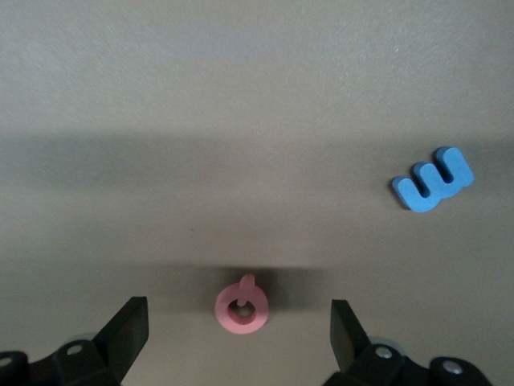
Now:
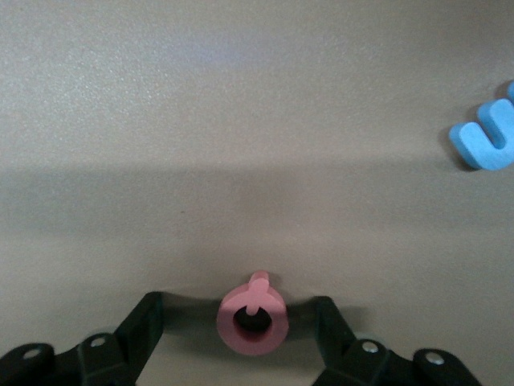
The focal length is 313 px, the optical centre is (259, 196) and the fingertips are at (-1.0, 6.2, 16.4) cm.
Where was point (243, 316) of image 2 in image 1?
[235, 306]
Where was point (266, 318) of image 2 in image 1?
[252, 308]
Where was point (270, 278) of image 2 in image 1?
[256, 279]
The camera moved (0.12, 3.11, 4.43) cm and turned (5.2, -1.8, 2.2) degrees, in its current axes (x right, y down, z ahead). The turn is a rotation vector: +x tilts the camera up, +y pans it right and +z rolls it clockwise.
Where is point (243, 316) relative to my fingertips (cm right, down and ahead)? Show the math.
Match in image 1: (235, 306)
Lens distortion: small
Without the rotation = (235, 306) rotated by (-5.2, 1.8, -2.2) degrees = (249, 340)
Shift in y = 340 - 316 = 24 px
Pixels from centre = 340 - 196 = 144 px
Depth = (focal length * move down - pixels from centre * move ahead) / shift = (313 * 3.11 - 144 * 4.43) / 24 = (973.43 - 637.92) / 24 = 335.51 / 24 = 14.0 cm
Right of the camera = (x - centre x) * depth / focal length = (243 - 259) * 14.0 / 313 = -0.7 cm
Down from the camera = (y - centre y) * depth / focal length = (316 - 196) * 14.0 / 313 = 5.4 cm
Offset = (right, down, depth) - fingertips = (-0.7, 5.4, 14.0) - (-1.0, 6.2, 16.4) = (0.3, -0.8, -2.4) cm
If I closed now, would that point be between the fingertips? maybe
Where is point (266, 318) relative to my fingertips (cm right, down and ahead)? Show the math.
Match in image 1: (252, 308)
Lens distortion: small
Without the rotation = (252, 308) rotated by (-5.2, 1.8, -2.2) degrees = (267, 341)
Shift in y = 341 - 318 = 23 px
Pixels from centre = 341 - 196 = 145 px
Depth = (focal length * move down - pixels from centre * move ahead) / shift = (313 * 3.11 - 145 * 4.43) / 23 = (973.43 - 642.35) / 23 = 331.08 / 23 = 14.4 cm
Right of the camera = (x - centre x) * depth / focal length = (266 - 259) * 14.4 / 313 = 0.3 cm
Down from the camera = (y - centre y) * depth / focal length = (318 - 196) * 14.4 / 313 = 5.6 cm
Offset = (right, down, depth) - fingertips = (0.3, 5.6, 14.4) - (-1.0, 6.2, 16.4) = (1.3, -0.6, -2.0) cm
If I closed now, would that point be between the fingertips? yes
